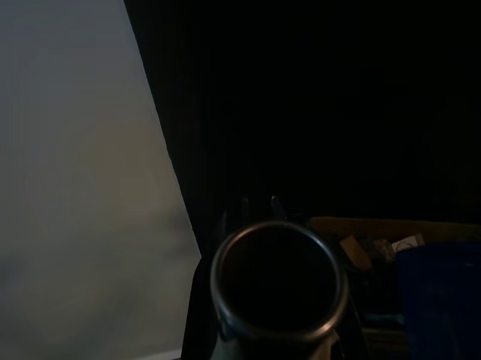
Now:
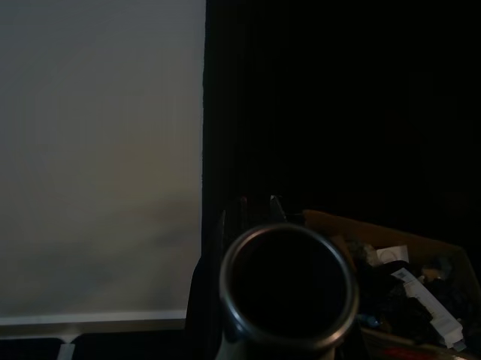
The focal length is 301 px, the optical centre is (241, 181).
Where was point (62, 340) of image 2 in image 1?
out of view
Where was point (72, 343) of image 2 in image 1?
out of view
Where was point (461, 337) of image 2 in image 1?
out of view
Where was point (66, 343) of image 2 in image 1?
out of view
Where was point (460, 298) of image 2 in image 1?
out of view
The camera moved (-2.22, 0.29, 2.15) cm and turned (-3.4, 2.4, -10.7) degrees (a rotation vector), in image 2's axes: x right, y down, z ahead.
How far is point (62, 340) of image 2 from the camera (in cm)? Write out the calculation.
In image 1: out of view, so can't triangulate
Depth by eye ≈ 72.3 cm
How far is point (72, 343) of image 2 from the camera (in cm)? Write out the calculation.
In image 1: out of view, so can't triangulate
Depth by eye ≈ 71.6 cm
